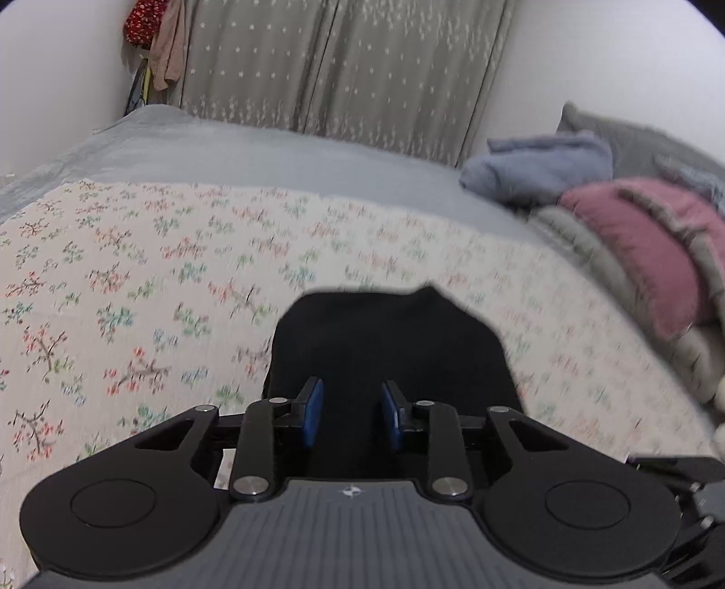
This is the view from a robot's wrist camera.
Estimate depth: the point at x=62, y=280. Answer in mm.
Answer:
around 267 mm
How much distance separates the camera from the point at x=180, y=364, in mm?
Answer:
around 244 mm
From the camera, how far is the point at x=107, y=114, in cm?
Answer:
around 137.7 cm
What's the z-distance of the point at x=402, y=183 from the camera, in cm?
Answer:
around 88.6 cm
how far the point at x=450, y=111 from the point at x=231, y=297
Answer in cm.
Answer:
around 234.2 cm
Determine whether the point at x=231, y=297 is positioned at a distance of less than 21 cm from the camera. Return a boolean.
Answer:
false
